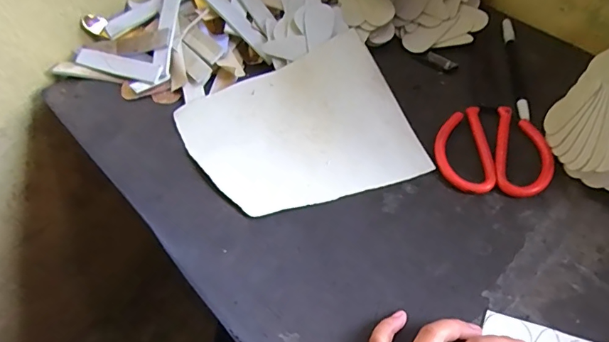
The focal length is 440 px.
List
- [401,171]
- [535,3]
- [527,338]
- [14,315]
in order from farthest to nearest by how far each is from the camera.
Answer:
[14,315] > [535,3] > [401,171] > [527,338]

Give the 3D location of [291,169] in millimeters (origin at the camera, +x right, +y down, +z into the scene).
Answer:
(-11, -1, 393)

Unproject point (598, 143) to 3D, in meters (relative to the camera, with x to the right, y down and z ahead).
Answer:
(0.230, -0.021, 0.339)

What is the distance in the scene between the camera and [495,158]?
388 millimetres

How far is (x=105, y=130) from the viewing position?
1.436ft

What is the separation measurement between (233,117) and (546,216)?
292mm

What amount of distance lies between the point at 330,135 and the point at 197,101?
0.142m

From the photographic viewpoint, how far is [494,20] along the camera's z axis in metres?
0.488

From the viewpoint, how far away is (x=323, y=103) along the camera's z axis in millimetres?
431

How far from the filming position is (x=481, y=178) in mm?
381

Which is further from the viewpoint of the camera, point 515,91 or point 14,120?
point 14,120

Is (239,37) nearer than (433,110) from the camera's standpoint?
No

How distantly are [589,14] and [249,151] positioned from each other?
36.8cm

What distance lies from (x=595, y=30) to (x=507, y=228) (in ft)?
0.805

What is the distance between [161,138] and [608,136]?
378 millimetres

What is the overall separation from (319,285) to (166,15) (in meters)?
0.331

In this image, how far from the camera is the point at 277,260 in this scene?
345 millimetres

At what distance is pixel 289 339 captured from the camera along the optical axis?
31.9 cm

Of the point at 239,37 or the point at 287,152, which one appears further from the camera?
the point at 239,37

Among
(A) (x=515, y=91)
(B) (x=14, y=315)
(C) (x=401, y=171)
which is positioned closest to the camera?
(C) (x=401, y=171)

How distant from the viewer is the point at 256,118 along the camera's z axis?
1.407 ft

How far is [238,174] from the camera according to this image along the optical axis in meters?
0.386

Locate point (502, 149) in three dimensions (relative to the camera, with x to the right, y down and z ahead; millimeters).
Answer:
(178, -20, 393)
